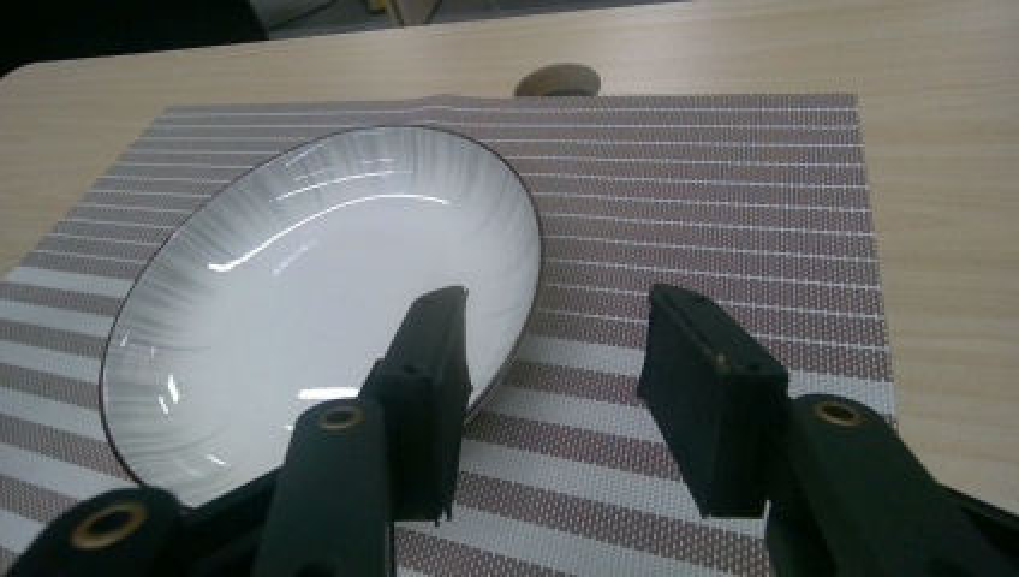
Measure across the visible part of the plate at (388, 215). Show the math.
Real size ≈ 17.9 cm
Opposite edges: (103, 376), (536, 226)
Size in pixels = √((536 − 103)² + (376 − 226)²) = 458 px
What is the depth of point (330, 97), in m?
0.348
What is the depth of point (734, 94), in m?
0.265
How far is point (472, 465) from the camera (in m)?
0.185
